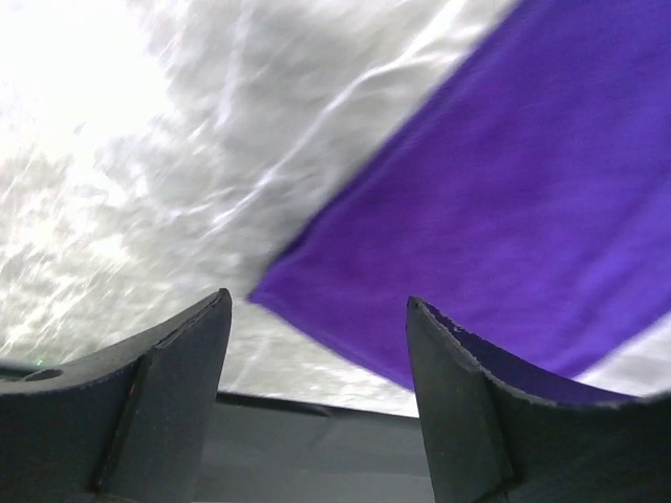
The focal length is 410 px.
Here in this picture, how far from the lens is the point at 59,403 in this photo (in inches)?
2.25

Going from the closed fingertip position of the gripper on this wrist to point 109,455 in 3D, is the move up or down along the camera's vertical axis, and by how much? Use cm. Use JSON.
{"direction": "down", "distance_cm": 1.7}

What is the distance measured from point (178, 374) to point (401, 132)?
15.5cm

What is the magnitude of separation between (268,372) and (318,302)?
0.07m

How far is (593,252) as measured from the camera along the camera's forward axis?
0.919 ft

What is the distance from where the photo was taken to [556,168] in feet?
0.76

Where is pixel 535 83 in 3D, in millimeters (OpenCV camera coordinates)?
(100, -85, 201)

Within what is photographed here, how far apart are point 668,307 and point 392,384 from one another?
9.35 inches

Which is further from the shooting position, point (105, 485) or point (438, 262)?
point (438, 262)

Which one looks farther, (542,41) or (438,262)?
(438,262)

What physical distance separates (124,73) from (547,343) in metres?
0.34

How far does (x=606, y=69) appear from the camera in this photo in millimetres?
205

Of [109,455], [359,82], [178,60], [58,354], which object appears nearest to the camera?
[109,455]

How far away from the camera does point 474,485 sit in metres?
0.08

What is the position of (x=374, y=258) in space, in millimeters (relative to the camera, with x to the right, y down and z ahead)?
(24, 2, 243)

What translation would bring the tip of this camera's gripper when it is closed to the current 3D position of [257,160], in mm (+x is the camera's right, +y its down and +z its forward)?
(-31, -62, 46)

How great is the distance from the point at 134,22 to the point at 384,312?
204 millimetres

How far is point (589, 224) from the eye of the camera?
26.5 cm

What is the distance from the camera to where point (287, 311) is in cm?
25.2

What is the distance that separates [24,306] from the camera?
0.690 ft

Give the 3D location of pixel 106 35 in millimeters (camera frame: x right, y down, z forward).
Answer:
(-87, -84, 155)

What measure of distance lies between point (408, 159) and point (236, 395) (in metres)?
0.20

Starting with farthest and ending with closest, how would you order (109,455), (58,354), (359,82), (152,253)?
(58,354) → (152,253) → (359,82) → (109,455)

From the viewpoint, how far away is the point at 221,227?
21.1 centimetres

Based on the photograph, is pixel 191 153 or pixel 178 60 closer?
pixel 178 60

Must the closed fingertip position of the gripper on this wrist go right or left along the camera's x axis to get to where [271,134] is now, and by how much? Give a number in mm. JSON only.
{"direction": "left", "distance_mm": 23}

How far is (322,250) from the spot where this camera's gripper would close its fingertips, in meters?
0.09
